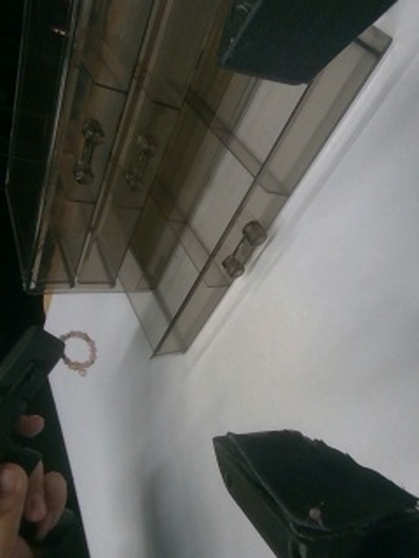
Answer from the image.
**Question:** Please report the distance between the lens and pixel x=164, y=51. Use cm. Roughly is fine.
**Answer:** 20 centimeters

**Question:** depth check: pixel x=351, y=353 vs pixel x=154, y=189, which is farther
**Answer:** Pixel x=154, y=189

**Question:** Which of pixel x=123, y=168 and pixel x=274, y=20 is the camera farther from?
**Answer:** Pixel x=123, y=168

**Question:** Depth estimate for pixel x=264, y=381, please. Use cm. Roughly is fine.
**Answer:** 22 centimeters

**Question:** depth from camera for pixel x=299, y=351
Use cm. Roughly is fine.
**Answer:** 20 centimeters

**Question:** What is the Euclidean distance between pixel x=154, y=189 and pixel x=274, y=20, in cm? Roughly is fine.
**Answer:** 20 centimeters

